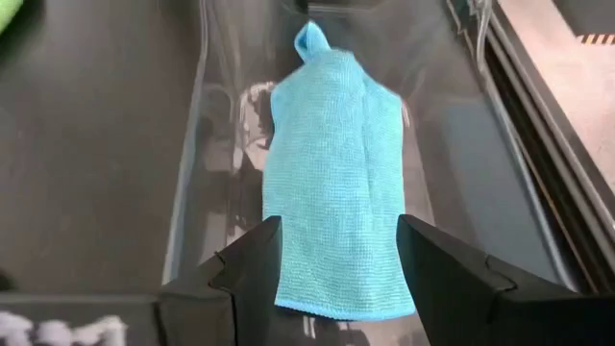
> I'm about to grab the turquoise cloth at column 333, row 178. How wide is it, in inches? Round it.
Somewhere near 4 inches.
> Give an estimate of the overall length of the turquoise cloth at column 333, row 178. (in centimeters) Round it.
That's around 18 centimeters.
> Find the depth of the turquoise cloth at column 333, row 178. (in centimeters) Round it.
18 centimeters.
